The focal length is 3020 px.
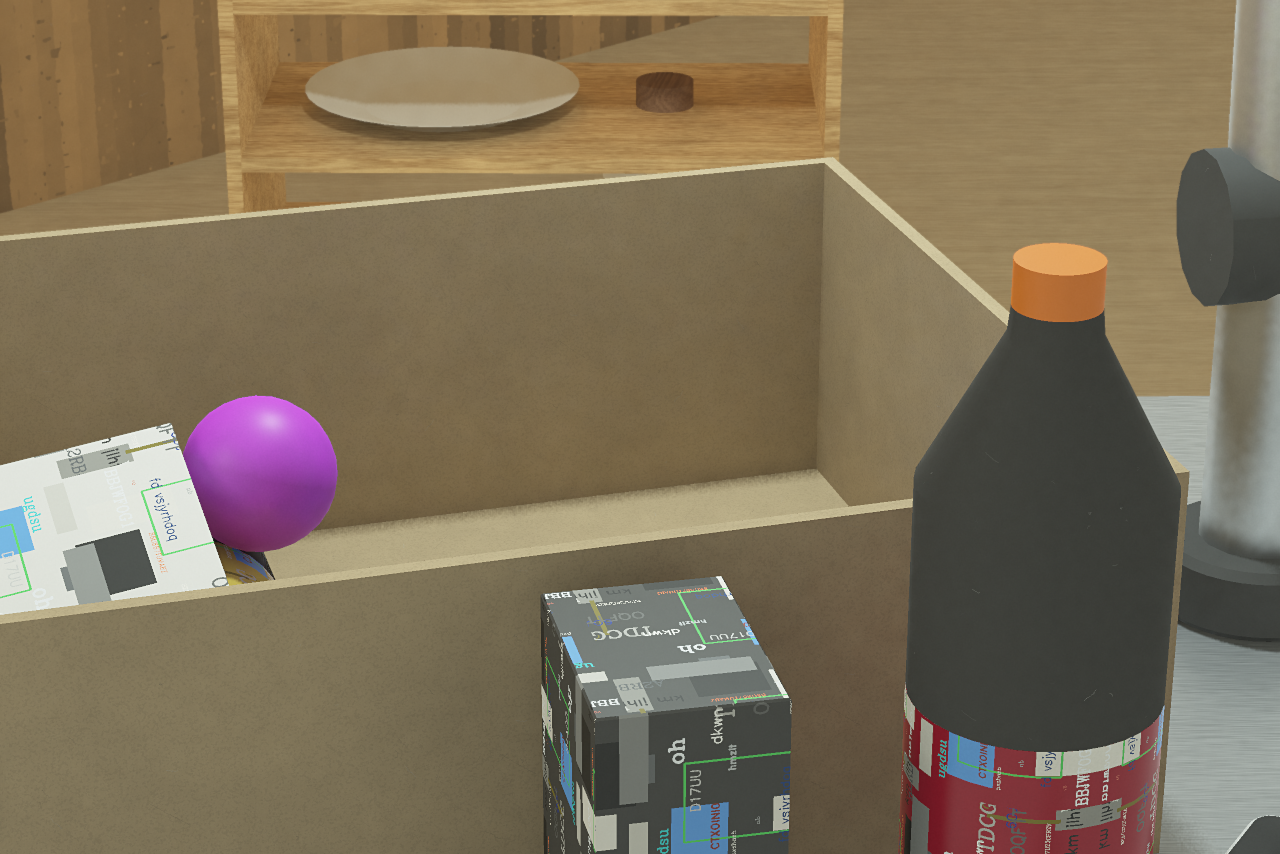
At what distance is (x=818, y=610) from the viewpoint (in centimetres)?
113.7

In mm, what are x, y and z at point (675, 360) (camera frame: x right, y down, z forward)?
(18, -34, 1523)

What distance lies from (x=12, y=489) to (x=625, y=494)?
39.1cm

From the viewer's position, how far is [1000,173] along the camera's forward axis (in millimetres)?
4359

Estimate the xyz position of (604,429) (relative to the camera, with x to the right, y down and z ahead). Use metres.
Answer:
(-0.018, 0.001, 1.527)

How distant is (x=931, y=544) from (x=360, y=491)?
563mm

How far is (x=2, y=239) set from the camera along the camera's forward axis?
1.40m

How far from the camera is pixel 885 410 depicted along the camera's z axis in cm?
146.1

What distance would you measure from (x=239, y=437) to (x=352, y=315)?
211 millimetres

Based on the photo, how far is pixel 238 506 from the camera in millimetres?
1261

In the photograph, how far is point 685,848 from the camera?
101.3cm

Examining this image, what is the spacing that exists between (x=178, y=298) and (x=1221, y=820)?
0.54 metres

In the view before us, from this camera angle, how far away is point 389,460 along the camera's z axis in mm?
1499

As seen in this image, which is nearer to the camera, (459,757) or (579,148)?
(459,757)

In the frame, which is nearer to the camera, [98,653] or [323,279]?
[98,653]

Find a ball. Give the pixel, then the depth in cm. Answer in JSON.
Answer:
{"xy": [261, 472], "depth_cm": 125.9}

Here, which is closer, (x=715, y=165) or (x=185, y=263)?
(x=185, y=263)

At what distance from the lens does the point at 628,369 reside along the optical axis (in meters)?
1.52
